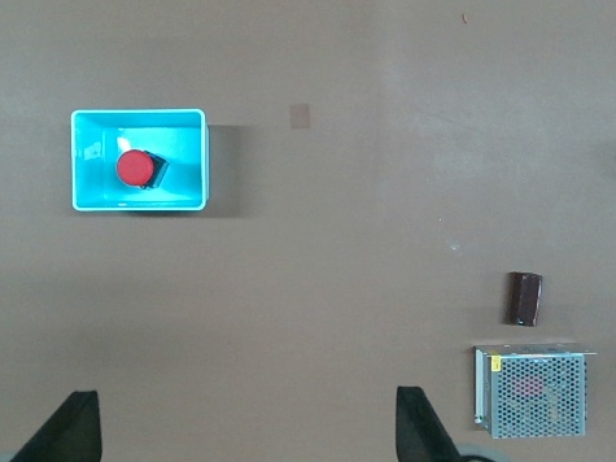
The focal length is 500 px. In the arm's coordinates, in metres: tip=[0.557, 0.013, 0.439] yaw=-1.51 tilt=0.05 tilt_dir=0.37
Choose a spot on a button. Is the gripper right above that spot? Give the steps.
Button: pixel (134, 166)
Where the gripper would land: (280, 246)
Gap right in the image ≈ -0.151 m
Gap up in the image ≈ 0.095 m
Image right, in the arm's axes = (cos(yaw), sin(yaw)) = (cos(-1.51), sin(-1.51)) = (0.061, -0.998)
Image up, in the arm's axes = (-sin(yaw), cos(yaw)) = (0.998, 0.061)
Move = gap right · image right + gap up · image up = -0.151 · (0.061, -0.998) + 0.095 · (0.998, 0.061) = (0.086, 0.156) m
Goal = tip + move = (0.557, 0.013) + (0.086, 0.156) = (0.643, 0.169) m
Distance to move = √(0.086² + 0.156²) = 0.178 m
Lined up (within 0.02 m)? 0.178 ≥ 0.02, so no
